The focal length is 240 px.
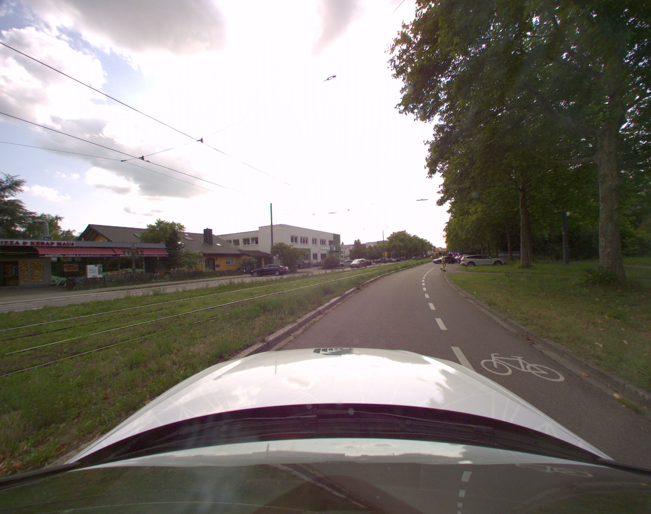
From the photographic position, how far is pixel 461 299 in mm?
8381

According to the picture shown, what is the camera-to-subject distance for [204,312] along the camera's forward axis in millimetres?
7638

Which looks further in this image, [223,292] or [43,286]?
[43,286]

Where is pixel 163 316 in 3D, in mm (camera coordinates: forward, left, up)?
(7265, 4969, -1789)

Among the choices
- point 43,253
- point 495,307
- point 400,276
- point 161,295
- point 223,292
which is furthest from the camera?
point 43,253

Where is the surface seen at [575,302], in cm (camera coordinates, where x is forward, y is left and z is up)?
(640, -645, -122)

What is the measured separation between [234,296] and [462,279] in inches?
454

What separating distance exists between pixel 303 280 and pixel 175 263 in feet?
64.5

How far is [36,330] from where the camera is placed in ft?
20.6

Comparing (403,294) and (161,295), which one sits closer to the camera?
(403,294)

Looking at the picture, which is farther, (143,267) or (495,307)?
(143,267)

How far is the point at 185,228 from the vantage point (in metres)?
32.0

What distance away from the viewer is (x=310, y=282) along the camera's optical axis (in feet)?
55.1

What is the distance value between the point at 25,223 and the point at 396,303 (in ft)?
182

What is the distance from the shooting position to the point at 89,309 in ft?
27.9

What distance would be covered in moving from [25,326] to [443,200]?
2024 centimetres

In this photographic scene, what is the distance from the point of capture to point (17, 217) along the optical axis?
35.3 meters

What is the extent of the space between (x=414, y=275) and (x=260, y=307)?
14291 mm

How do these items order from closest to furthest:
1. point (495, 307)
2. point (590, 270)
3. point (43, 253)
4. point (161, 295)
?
point (495, 307) → point (590, 270) → point (161, 295) → point (43, 253)

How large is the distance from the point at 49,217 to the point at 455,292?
68.2m

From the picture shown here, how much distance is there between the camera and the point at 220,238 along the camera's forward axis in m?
47.9

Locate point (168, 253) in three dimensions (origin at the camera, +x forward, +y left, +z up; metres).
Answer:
(28.06, 18.61, 0.25)

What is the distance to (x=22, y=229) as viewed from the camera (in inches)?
1453
